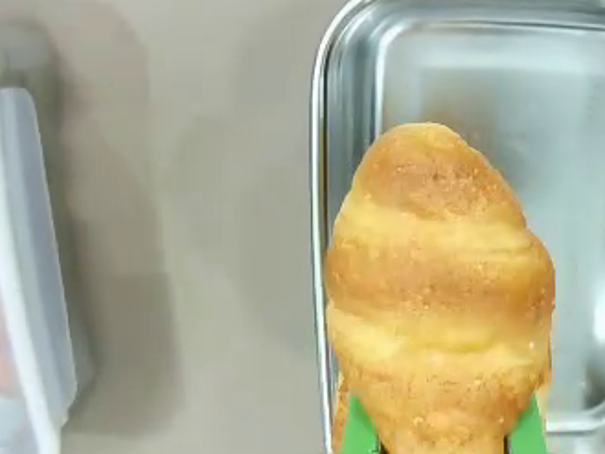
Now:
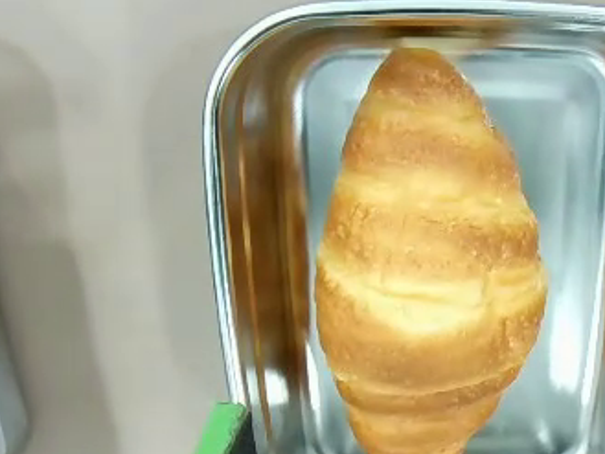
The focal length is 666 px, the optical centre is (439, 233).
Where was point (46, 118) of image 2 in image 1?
[136, 79]
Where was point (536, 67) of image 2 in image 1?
[591, 49]
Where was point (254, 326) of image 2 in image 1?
hidden
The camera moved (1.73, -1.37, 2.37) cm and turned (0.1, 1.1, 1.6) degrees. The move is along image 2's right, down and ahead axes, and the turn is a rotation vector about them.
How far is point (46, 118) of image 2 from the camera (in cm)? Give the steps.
Match in image 1: (136, 79)
Lens distortion: too large to triangulate
Depth ~ 20.2 cm
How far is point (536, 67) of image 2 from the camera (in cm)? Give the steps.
Match in image 1: (591, 49)
Lens distortion: too large to triangulate
Depth ~ 20.0 cm
